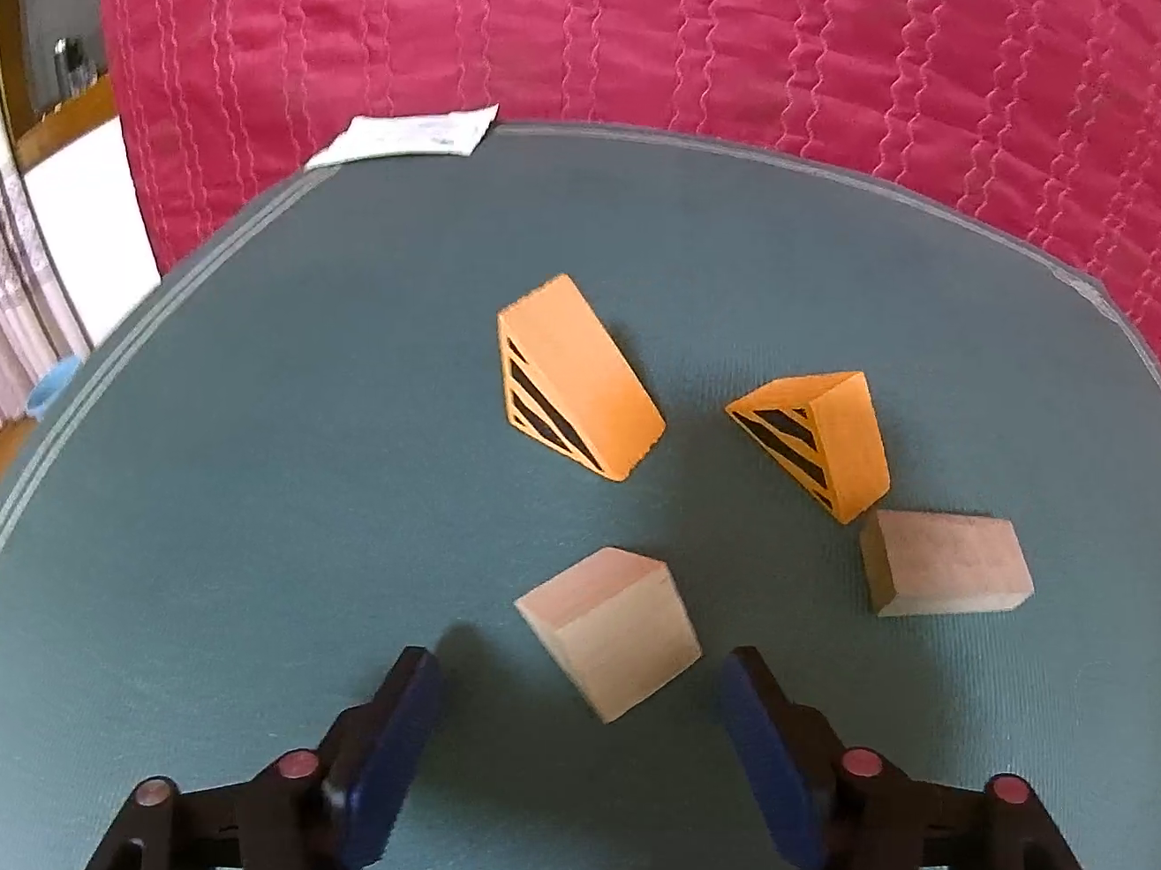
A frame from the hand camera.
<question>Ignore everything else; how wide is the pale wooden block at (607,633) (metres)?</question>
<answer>0.031 metres.</answer>
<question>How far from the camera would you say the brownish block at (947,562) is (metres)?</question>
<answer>0.131 metres.</answer>
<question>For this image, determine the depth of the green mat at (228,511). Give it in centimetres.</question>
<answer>15.1 centimetres.</answer>
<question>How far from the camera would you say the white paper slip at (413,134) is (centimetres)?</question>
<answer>35.5 centimetres.</answer>
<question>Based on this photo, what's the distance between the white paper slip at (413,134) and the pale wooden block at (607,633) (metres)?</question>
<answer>0.441 metres.</answer>
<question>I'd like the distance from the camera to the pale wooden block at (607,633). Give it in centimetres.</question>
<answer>11.4 centimetres.</answer>
